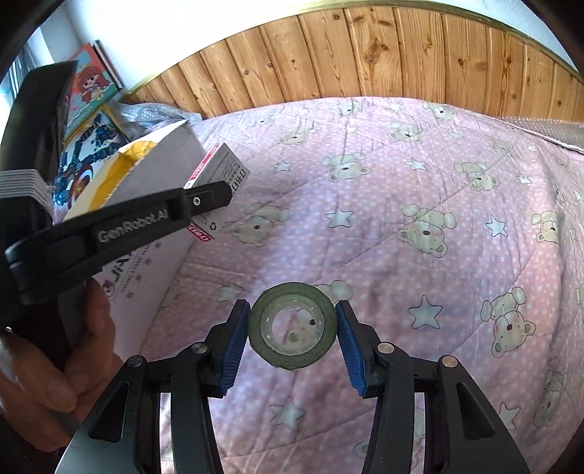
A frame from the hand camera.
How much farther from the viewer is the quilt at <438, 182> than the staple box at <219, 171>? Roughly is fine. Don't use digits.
fifty-nine millimetres
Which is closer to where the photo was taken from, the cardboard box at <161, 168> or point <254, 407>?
point <254, 407>
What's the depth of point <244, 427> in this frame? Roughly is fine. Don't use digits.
one hundred thirty-three millimetres
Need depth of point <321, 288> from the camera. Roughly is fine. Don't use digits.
one hundred eighty-seven millimetres
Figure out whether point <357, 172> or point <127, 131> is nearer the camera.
point <357, 172>
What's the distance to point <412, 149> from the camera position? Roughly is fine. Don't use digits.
two hundred fifty-three millimetres
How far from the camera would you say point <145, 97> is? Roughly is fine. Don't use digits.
five hundred twenty-three millimetres
